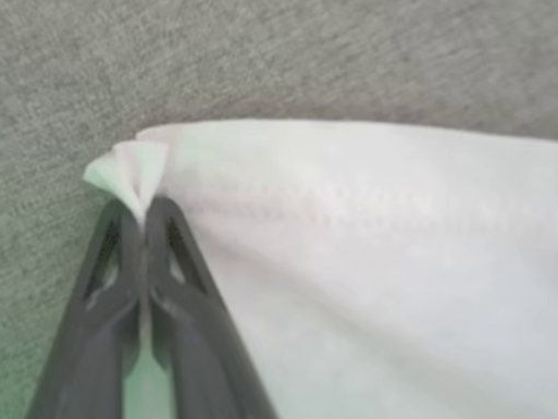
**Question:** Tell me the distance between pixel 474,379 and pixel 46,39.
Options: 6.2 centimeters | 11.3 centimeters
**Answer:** 11.3 centimeters

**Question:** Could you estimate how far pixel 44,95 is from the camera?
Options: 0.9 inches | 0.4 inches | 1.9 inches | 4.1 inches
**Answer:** 4.1 inches

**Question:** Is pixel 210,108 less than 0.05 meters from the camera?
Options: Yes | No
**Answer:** No

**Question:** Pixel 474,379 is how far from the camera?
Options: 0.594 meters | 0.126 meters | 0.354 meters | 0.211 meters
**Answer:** 0.126 meters

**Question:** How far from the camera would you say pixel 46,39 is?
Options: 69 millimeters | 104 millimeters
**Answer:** 104 millimeters

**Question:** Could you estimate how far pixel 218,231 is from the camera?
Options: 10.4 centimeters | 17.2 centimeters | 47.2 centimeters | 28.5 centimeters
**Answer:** 10.4 centimeters

